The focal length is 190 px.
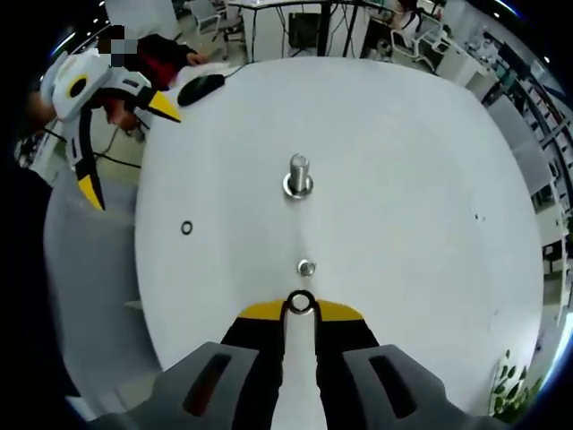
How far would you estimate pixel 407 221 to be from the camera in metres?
0.230

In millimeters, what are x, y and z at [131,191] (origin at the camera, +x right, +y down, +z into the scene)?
(-280, -48, 237)

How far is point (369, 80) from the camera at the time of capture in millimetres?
325

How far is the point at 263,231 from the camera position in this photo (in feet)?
0.742

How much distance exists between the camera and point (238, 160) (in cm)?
25.5

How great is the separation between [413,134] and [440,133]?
3.89 inches

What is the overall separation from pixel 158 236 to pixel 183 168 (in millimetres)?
110

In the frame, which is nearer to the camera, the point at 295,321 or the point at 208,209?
the point at 295,321

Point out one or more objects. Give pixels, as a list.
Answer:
- small washer (302,302)

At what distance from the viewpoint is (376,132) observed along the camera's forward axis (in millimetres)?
275

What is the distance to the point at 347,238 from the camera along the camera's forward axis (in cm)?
22.4

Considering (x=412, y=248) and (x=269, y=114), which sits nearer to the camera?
(x=412, y=248)

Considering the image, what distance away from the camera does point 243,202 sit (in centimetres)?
23.7

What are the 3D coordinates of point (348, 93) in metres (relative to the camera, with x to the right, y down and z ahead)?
(0.110, -0.248, 0.304)

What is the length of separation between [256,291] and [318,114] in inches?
11.19

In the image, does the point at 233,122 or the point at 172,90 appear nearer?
the point at 233,122

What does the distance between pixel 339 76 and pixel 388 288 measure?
418 millimetres

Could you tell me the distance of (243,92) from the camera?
302 mm
